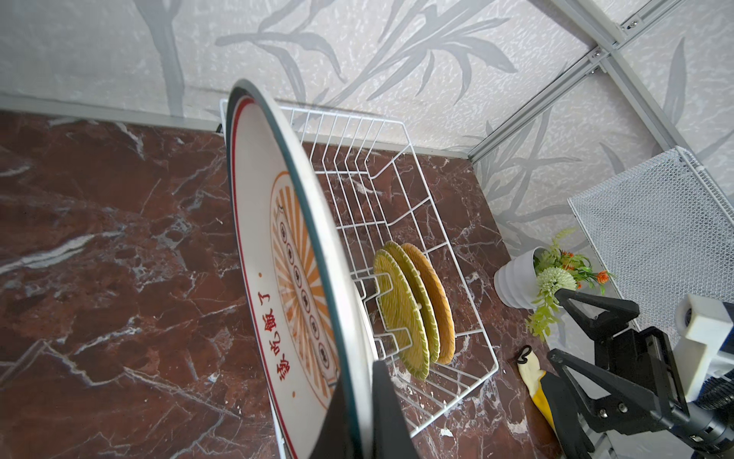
Q: What's the depth of the point at [452, 341] in this frame?
A: 34.1 cm
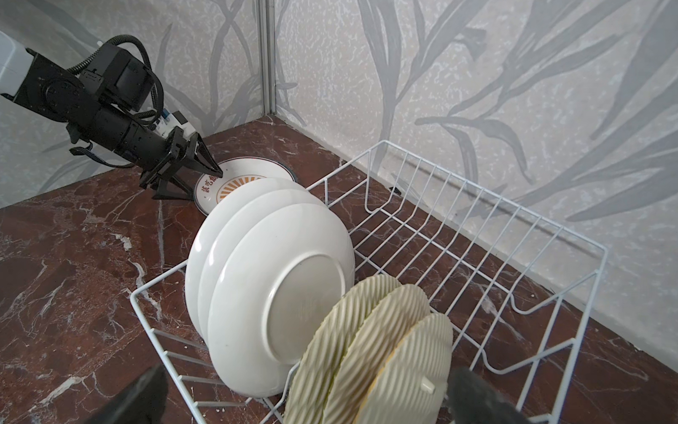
Q: What's the depth of the point at [410, 31] in this frame?
A: 51.7 cm
